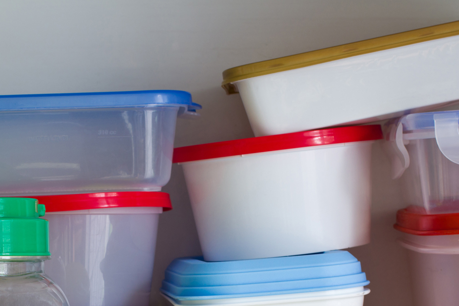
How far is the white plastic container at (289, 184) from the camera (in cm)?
171.9
